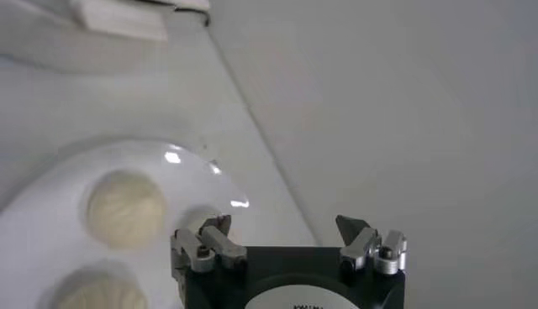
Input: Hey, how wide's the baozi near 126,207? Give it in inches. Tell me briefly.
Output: To grasp the baozi near 126,207, the gripper must open about 3.3in.
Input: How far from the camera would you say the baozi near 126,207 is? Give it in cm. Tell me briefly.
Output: From the viewpoint of this photo, the baozi near 126,207 is 31.7cm away.
